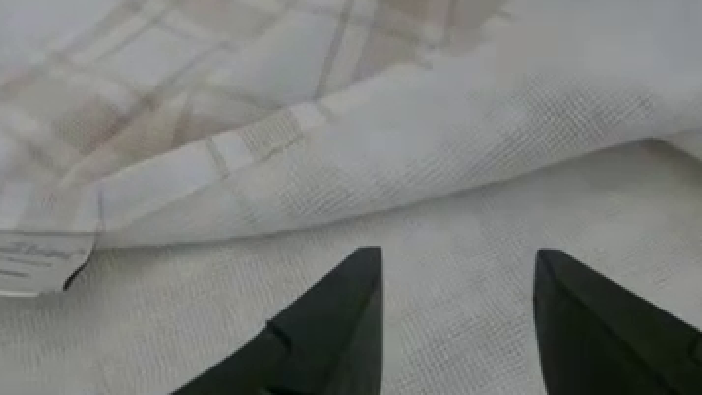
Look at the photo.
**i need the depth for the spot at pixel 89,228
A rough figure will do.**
21 cm.

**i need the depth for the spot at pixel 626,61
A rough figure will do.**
19 cm.

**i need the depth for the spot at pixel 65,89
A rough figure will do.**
25 cm.

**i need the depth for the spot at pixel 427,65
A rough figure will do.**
22 cm.

